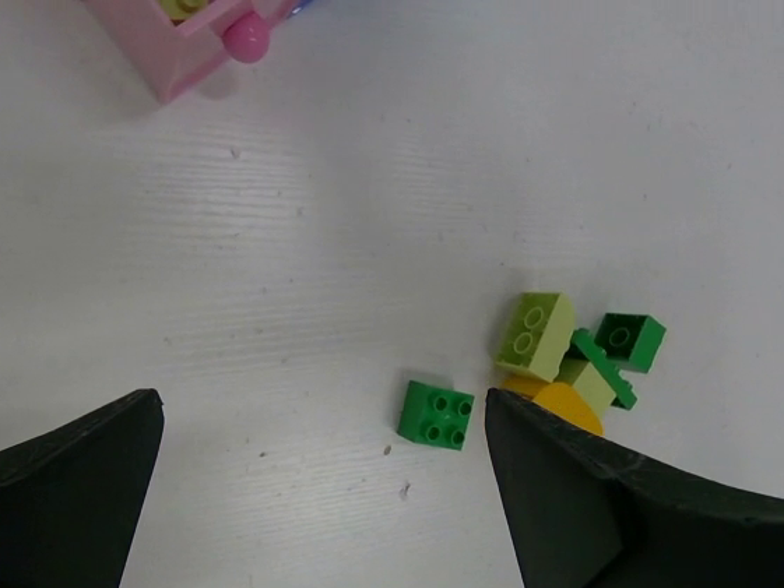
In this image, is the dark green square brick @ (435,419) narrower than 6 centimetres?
yes
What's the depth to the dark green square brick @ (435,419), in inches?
11 inches
